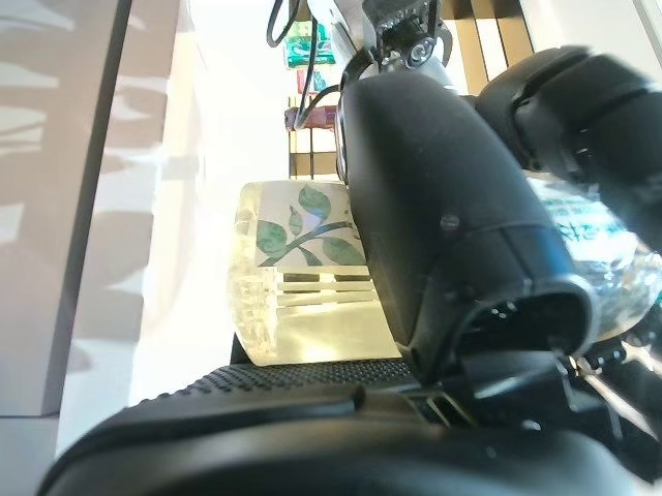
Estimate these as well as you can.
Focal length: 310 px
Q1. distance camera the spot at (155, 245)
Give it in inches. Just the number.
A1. 8.4

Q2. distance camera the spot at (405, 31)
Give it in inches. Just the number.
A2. 6.6

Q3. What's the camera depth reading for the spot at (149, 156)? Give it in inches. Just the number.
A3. 9.4

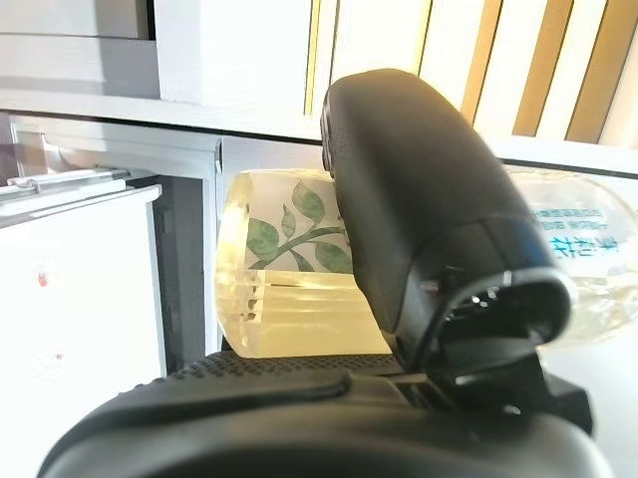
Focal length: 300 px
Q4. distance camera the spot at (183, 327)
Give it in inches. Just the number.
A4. 19.5

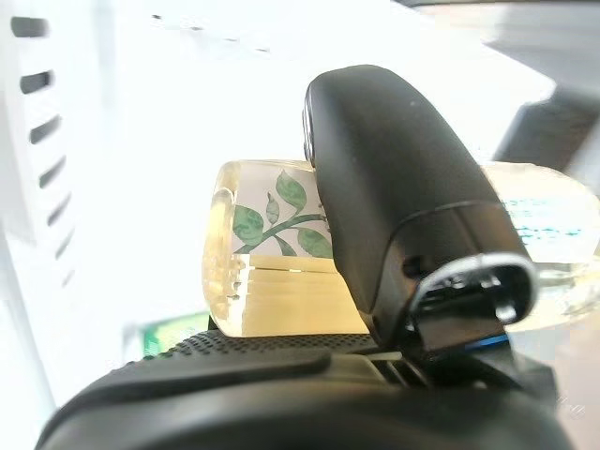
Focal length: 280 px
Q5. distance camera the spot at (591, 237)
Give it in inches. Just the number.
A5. 3.3

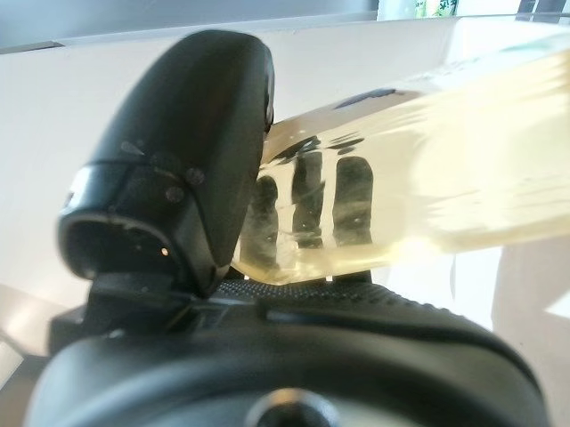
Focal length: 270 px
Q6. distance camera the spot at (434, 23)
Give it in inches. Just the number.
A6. 8.2

